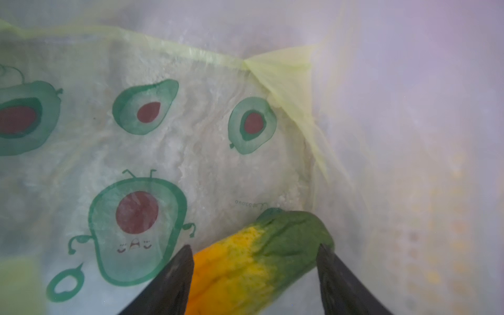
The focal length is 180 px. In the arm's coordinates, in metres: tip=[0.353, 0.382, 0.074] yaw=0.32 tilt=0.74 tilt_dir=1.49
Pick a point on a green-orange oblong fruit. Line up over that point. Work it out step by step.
Green-orange oblong fruit: at (245, 269)
Spot straight below the gripper: (236, 240)
Error right in the picture ≈ 0.004 m
Error up in the picture ≈ -0.014 m
Picture right, in the arm's axes = (cos(yaw), sin(yaw)) = (cos(0.32), sin(0.32)) = (0.949, 0.315)
Picture up, in the arm's axes = (-sin(yaw), cos(yaw)) = (-0.315, 0.949)
Move = error right · picture right + error up · picture up = 0.004 · (0.949, 0.315) + (-0.014) · (-0.315, 0.949) = (0.008, -0.012) m
New position = tip + move = (0.353, 0.382) + (0.008, -0.012) = (0.361, 0.370) m
Length of the move = √(0.008² + (-0.012)²) = 0.014 m
Lined up already (within 0.02 m)? 0.014 < 0.02, so yes
